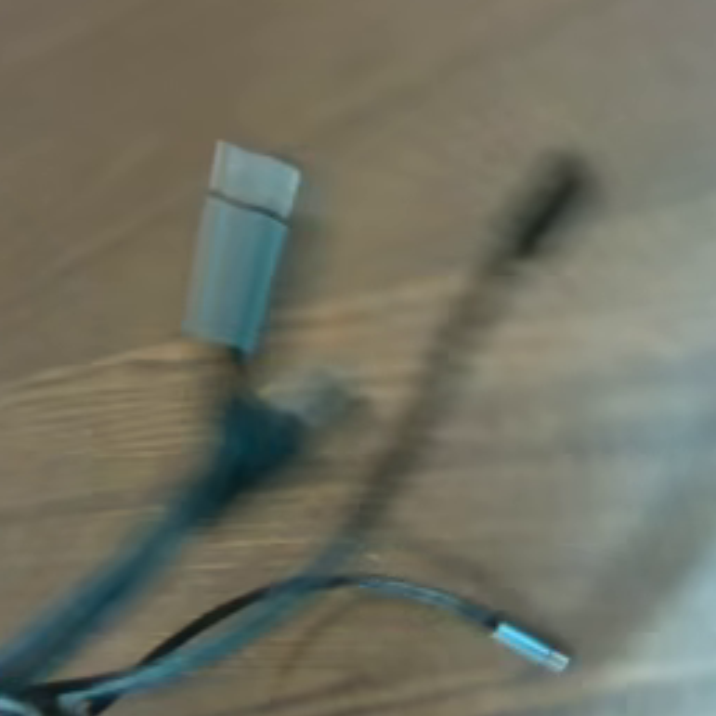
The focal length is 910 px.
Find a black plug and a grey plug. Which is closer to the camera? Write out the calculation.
Black plug: pixel (539, 199), depth: about 36.9 cm
Grey plug: pixel (243, 246), depth: about 44.4 cm
Comparison: 36.9 < 44.4
Closer to the camera: black plug
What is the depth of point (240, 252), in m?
0.444
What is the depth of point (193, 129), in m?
0.476
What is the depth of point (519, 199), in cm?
37.3
